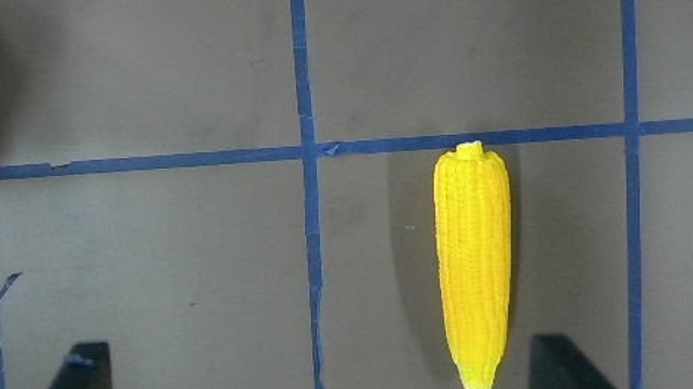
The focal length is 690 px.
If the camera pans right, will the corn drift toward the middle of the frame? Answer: yes
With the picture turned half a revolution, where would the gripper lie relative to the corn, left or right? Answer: right
